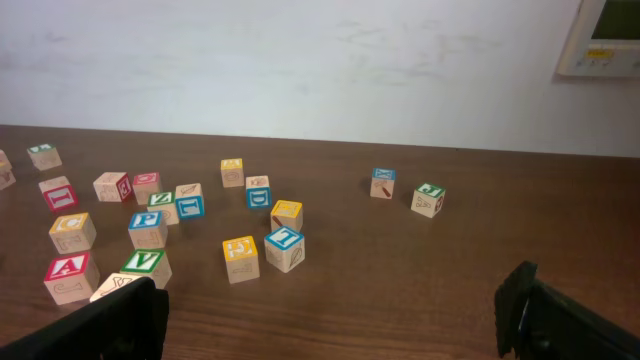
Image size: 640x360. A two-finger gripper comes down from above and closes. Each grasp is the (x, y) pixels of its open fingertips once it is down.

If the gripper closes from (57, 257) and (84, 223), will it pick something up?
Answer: Yes

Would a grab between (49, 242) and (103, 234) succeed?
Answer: Yes

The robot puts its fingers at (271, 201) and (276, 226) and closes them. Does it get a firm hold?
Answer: No

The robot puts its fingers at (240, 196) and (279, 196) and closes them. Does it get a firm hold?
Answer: Yes

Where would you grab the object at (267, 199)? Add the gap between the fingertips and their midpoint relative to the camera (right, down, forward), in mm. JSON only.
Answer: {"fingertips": [[240, 198], [279, 196]], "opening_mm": 53, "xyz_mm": [-78, 25, 443]}

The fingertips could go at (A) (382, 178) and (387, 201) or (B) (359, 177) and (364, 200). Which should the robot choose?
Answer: A

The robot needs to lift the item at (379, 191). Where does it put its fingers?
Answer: [[361, 184], [403, 193]]

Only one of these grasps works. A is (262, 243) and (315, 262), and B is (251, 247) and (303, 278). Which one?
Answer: A

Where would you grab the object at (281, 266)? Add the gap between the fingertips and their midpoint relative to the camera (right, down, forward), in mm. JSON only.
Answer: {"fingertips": [[275, 282], [308, 238]], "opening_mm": 72, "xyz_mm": [-25, 84, 340]}

